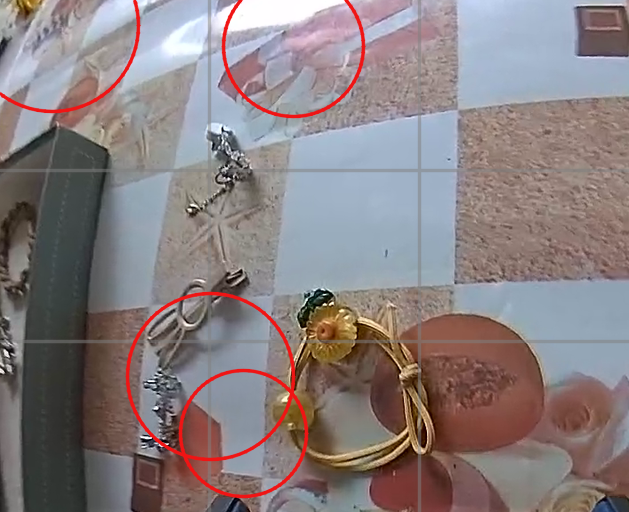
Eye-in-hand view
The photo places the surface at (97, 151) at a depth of 0.274 m.
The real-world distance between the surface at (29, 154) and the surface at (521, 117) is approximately 0.254 m.
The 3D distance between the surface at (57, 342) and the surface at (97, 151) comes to 0.101 m.
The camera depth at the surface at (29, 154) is 0.278 m.
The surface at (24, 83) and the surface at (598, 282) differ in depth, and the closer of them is the surface at (598, 282).
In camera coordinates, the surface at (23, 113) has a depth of 0.371 m.
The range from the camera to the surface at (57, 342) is 0.232 m.
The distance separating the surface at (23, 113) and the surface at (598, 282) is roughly 0.403 m.
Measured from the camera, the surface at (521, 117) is 0.169 m away.
